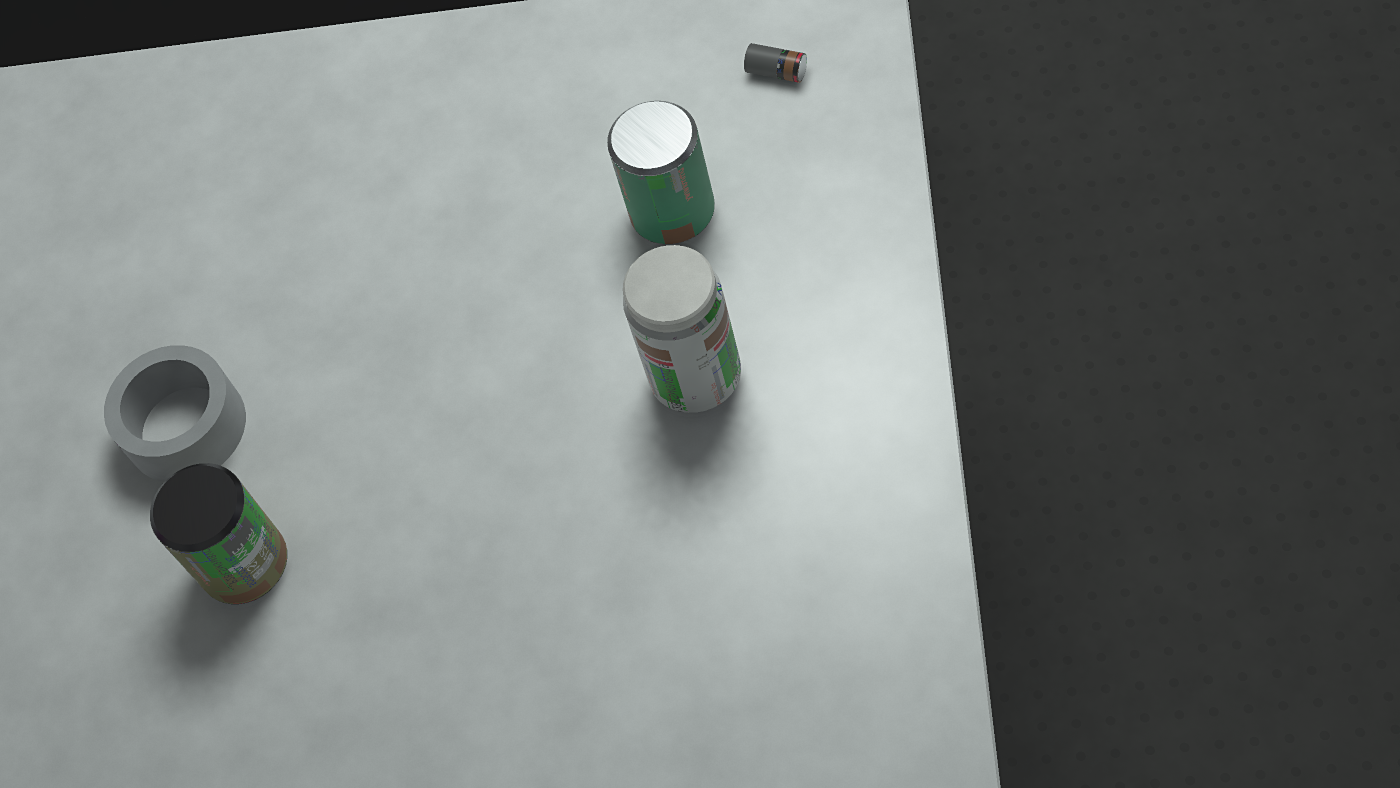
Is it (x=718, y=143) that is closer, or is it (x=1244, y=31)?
(x=718, y=143)

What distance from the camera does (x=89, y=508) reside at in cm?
165.4

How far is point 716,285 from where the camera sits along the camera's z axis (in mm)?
1515

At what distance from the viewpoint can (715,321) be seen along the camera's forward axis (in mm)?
1518

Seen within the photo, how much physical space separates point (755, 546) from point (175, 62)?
75.6 cm

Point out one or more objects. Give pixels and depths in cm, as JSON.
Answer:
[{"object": "jar", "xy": [681, 328], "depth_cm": 150.1}, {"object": "can", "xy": [661, 172], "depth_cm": 160.2}]

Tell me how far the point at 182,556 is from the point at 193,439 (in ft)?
0.45

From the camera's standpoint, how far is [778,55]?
1.74 meters

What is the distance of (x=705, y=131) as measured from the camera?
5.735 ft

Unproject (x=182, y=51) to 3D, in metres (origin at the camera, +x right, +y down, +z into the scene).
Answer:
(-0.485, -0.321, 1.879)

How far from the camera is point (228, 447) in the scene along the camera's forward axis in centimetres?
165.1

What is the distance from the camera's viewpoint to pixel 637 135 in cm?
161.9

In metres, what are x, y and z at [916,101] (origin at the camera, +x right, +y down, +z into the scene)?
(0.187, -0.252, 1.731)

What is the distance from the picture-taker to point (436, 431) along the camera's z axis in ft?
5.39

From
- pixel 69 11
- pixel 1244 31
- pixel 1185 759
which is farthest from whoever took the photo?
pixel 1244 31

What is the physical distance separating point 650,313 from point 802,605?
250 mm

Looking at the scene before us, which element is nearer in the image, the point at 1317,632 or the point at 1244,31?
the point at 1317,632

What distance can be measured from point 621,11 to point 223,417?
52.3cm
